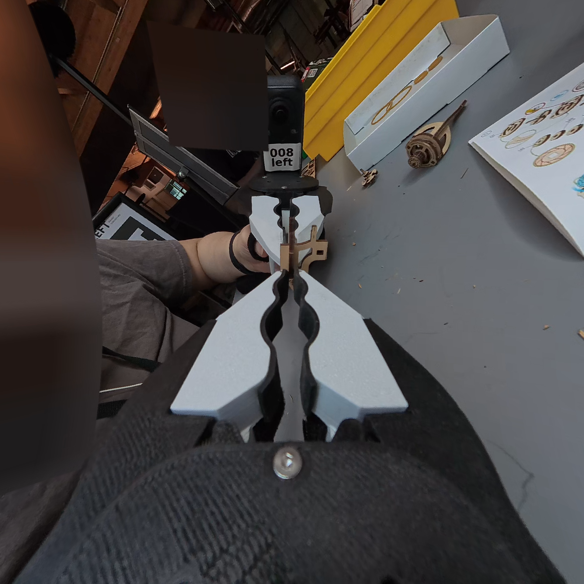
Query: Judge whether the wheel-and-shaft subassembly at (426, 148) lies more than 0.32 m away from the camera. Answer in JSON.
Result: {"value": false}
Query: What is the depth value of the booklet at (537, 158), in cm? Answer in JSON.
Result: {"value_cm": 13.5}
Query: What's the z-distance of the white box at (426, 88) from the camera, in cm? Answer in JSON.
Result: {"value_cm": 26.0}
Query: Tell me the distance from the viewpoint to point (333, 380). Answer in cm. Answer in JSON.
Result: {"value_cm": 7.1}
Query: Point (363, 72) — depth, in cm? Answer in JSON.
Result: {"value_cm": 40.0}
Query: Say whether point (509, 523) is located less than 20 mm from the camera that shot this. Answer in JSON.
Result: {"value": false}
